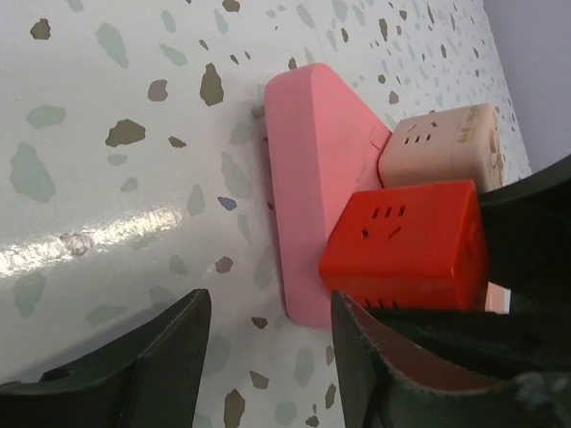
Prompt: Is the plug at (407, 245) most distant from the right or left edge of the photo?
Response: left

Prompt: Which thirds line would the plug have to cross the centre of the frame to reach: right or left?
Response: left

